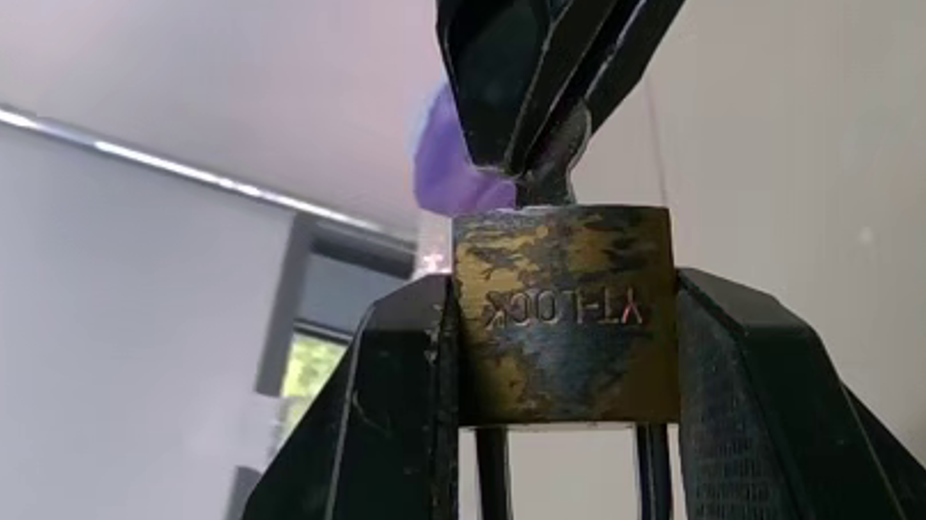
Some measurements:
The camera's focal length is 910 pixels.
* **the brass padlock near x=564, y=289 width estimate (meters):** 0.022
